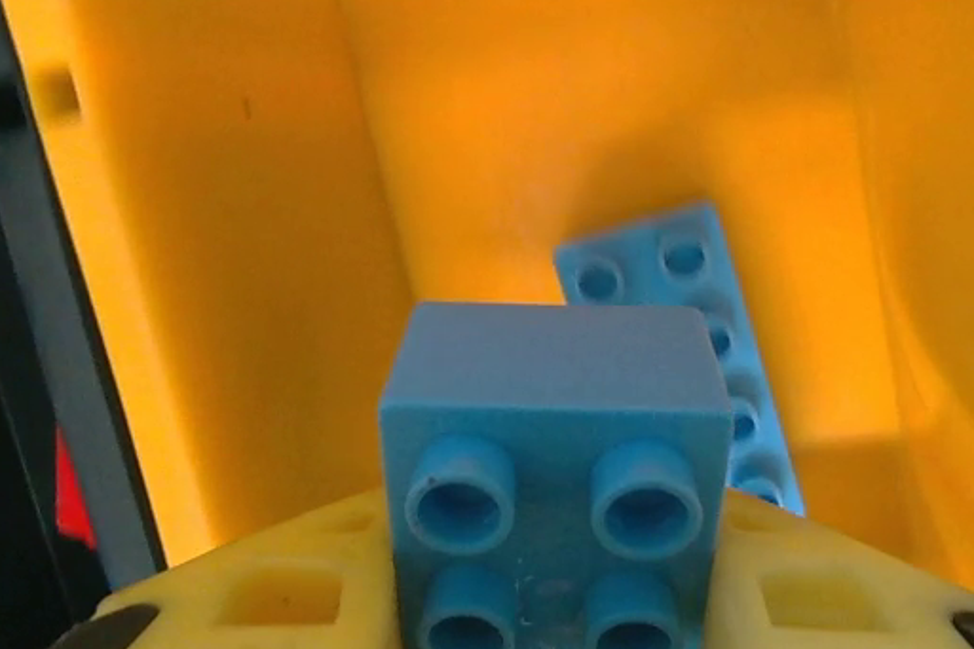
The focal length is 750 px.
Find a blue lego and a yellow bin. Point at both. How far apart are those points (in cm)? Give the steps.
Blue lego: pixel (555, 439), depth ≈ 6.9 cm
Yellow bin: pixel (357, 55), depth ≈ 15.7 cm
Gap in the image plane ≈ 7.2 cm
Depth gap = 15.7 - 6.9 = 8.8 cm
Total distance = √(gap in the image plane² + depth gap²) = √(7.2² + 8.8²) = 11.4 cm
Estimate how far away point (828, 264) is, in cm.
14.8
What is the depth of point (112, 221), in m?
0.091
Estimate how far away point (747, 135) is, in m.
0.147
